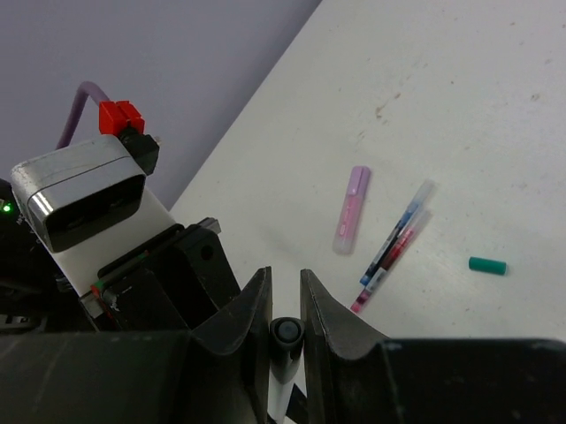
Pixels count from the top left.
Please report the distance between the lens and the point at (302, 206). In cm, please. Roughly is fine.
50 centimetres.
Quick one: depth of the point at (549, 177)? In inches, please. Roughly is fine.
13 inches.
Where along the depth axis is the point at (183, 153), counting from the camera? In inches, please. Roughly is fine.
28 inches.
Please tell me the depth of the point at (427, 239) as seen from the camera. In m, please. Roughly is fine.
0.38 metres.
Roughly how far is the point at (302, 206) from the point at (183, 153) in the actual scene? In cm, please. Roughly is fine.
34 centimetres.
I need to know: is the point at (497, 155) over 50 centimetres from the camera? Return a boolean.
False
